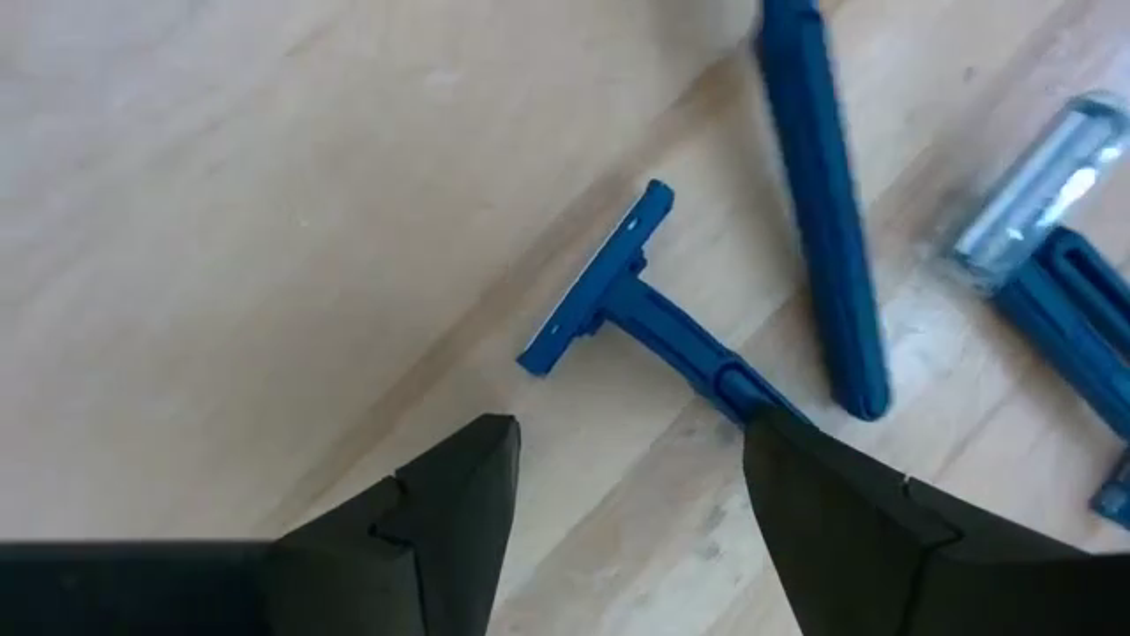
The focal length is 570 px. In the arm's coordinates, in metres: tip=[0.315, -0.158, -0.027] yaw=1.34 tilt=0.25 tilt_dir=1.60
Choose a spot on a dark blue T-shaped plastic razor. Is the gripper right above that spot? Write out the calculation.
Dark blue T-shaped plastic razor: pixel (657, 325)
Going straight down, the gripper lands at: (622, 423)
Error right in the picture ~ -0.002 m
Error up in the picture ~ 0.024 m
Picture right, in the arm's axes = (cos(yaw), sin(yaw)) = (cos(1.34), sin(1.34)) = (0.229, 0.973)
Picture up, in the arm's axes = (-sin(yaw), cos(yaw)) = (-0.973, 0.229)
Move = error right * picture right + error up * picture up = -0.002 * (0.229, 0.973) + 0.024 * (-0.973, 0.229) = (-0.024, 0.004) m
Target = tip + move = (0.315, -0.158) + (-0.024, 0.004) = (0.291, -0.154) m
Distance to move = sqrt((-0.024)**2 + 0.004**2) = 0.024 m
Lined up (within 0.02 m)? 0.024 >= 0.02, so no
